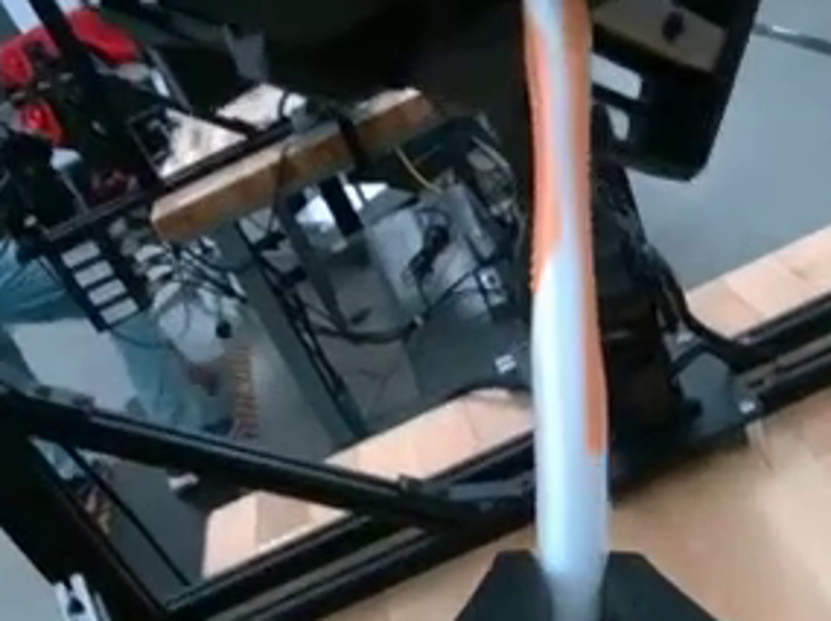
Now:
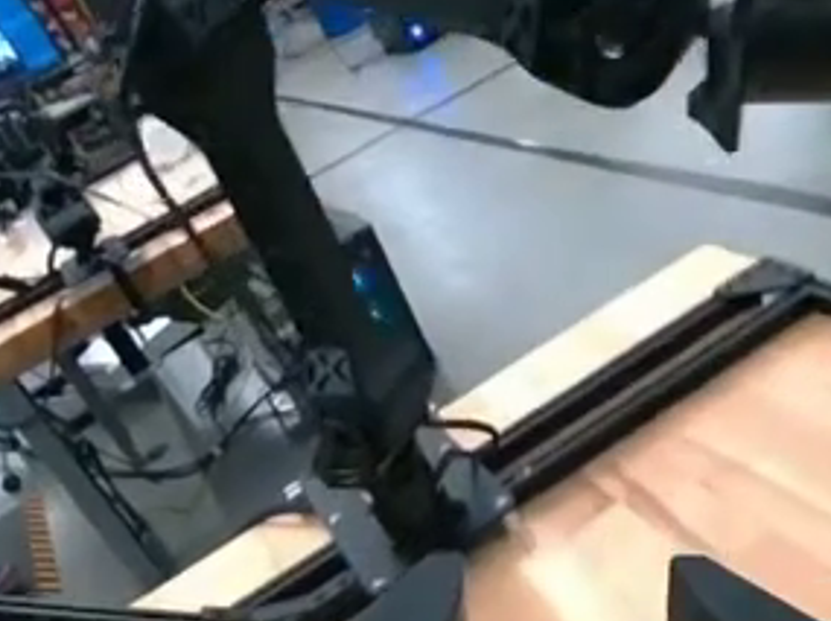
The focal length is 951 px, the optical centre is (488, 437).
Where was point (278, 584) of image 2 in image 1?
[478, 463]
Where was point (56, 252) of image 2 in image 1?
[287, 98]
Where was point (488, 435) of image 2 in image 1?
[738, 329]
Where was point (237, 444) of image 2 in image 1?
[440, 316]
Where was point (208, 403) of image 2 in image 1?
[415, 273]
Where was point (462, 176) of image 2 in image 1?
hidden
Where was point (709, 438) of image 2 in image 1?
out of view
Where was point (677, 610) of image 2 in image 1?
on the gripper
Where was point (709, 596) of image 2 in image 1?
on the gripper
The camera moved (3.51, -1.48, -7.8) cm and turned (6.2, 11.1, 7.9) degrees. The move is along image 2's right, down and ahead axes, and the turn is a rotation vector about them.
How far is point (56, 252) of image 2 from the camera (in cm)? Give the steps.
Same point in image 1: (287, 98)
Lens distortion: small
Corrected for the turn = (287, 98) rotated by (-6.2, -11.1, -7.9) degrees = (53, 236)
Disparity in y = 236 - 252 = -16 px
Pixels from centre = 236 - 437 = -201 px
Depth = (focal length * move down - pixels from centre * move ahead) / disparity = (951 * (-1.48) - (-201) * (-7.8)) / (-16) = (-1407.48 - 1567.8) / (-16) = -2975.28 / (-16) = 186.0 cm
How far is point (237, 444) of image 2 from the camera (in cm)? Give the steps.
Same point in image 1: (440, 316)
Lens distortion: small
Corrected for the turn = (440, 316) rotated by (-6.2, -11.1, -7.9) degrees = (243, 438)
Disparity in x = 243 - 237 = 6 px, too small to triangulate
Estimated depth: about 262.2 cm
